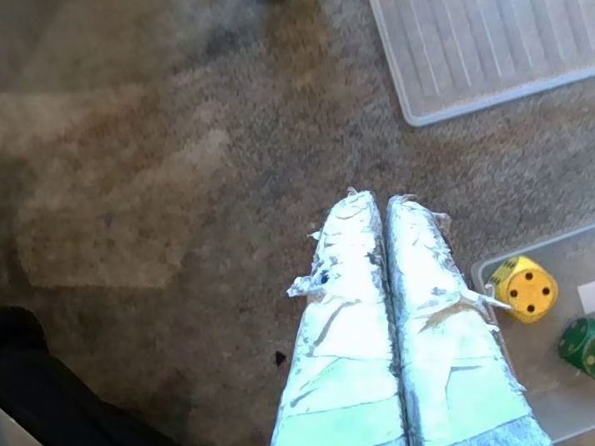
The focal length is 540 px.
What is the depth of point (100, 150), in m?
0.560
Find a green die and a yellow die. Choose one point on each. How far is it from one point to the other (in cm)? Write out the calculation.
Green die: at (594, 348), depth ≈ 51.1 cm
Yellow die: at (523, 283), depth ≈ 50.4 cm
Difference across the image ≈ 9.5 cm
Depth difference = 51.1 - 50.4 = 0.7 cm
Total distance = √(difference across the image² + depth difference²) = √(9.5² + 0.7²) = 9.5 cm
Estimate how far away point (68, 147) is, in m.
0.561
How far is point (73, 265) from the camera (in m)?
0.565
